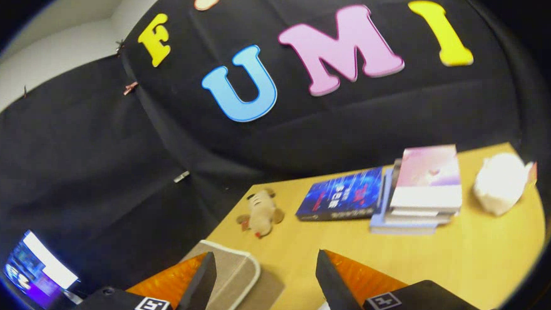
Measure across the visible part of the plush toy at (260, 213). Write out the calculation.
Real size ~ 14.7 cm
Edge pixels: (239, 223), (276, 206)
Apparent size = sqrt((276 - 239)**2 + (223 - 206)**2) = 41 px
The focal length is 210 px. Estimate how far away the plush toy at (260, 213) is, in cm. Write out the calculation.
Depth = focal length * real size / apparent size = 210 * 14.7 / 41 = 75.3 cm
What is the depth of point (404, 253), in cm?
34.7
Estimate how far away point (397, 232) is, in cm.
40.8
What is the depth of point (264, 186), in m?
1.047
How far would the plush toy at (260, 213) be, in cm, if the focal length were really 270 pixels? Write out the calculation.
Depth = focal length * real size / apparent size = 270 * 14.7 / 41 = 96.8 cm
